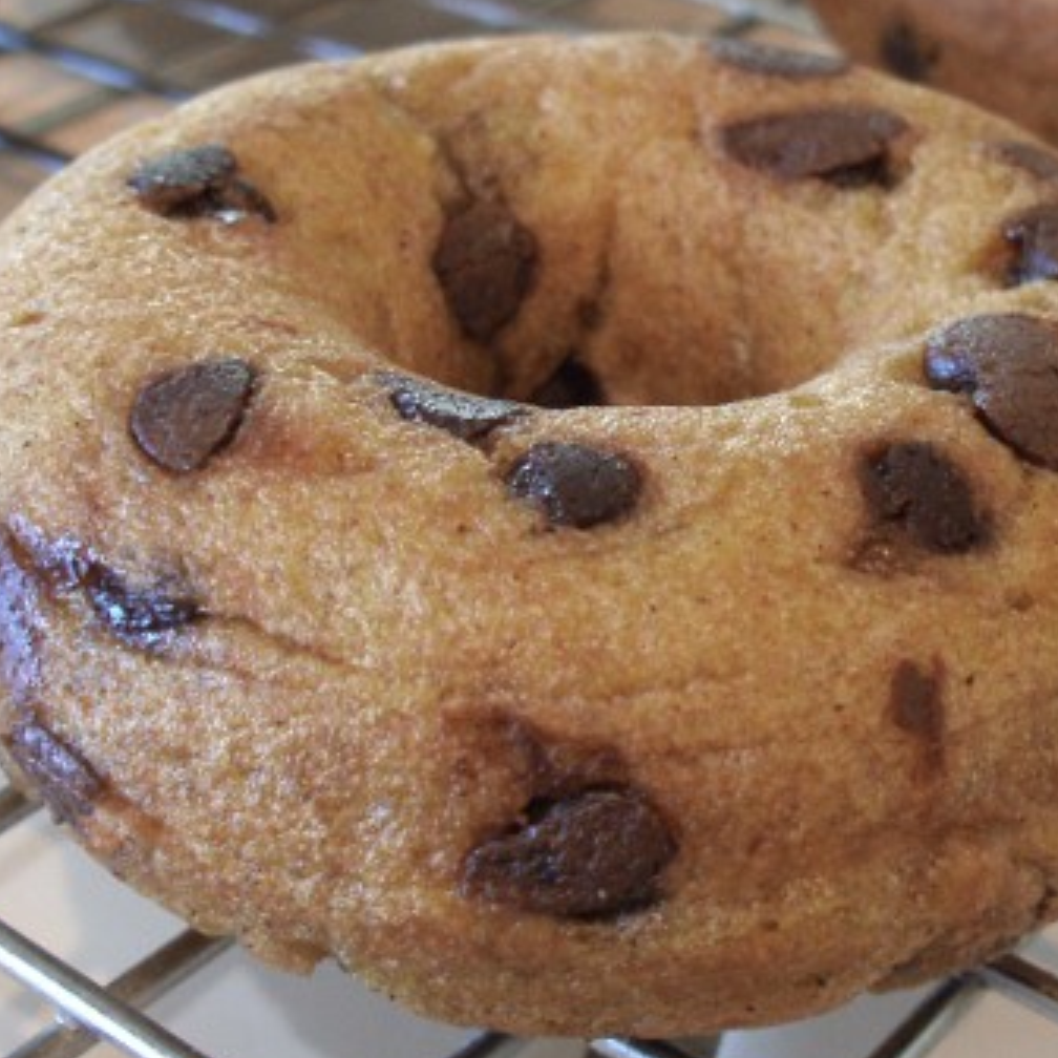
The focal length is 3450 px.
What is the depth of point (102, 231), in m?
0.213
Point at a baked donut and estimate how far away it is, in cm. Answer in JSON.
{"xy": [602, 527], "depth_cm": 18.9}
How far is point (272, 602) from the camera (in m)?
0.187
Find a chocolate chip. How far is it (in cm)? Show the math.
Pixel: (577, 858)
Edges: (464, 876), (675, 839)
Size in the image = sqrt((675 - 464)**2 + (876 - 839)**2) = 214 px
Real size ~ 1.1 cm
Distance = focal length * real size / size in the image = 3450 * 1.1 / 214 = 17.7 cm
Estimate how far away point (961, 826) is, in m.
0.189
